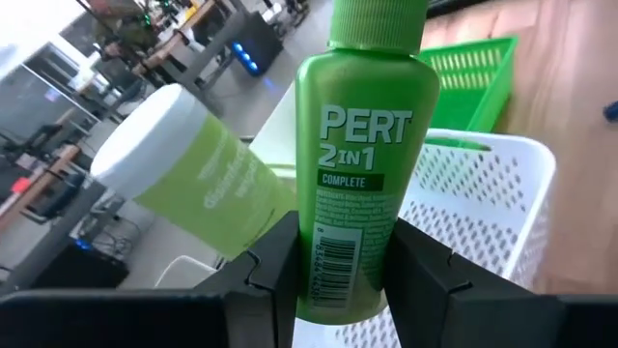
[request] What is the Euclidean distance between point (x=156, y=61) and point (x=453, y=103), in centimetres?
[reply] 322.6
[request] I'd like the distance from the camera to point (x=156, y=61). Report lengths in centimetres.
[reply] 295.7
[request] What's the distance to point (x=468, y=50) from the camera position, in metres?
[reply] 0.336
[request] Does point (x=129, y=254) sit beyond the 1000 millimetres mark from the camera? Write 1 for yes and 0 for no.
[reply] 1
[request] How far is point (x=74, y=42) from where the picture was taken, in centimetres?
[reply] 340.5
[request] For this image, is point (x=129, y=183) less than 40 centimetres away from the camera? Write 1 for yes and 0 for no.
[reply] 1
